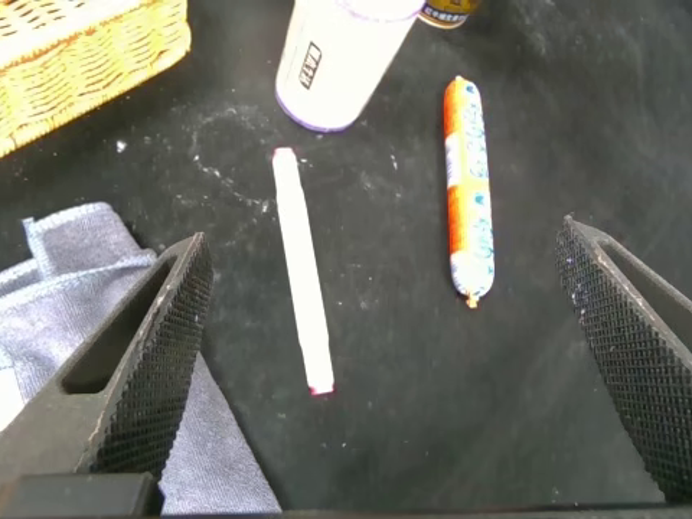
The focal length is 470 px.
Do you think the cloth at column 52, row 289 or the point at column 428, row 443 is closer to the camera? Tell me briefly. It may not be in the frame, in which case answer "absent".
The cloth at column 52, row 289 sits closer.
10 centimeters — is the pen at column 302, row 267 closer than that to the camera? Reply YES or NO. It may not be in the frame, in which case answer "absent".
NO
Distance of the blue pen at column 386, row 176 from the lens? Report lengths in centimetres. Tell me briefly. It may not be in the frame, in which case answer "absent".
absent
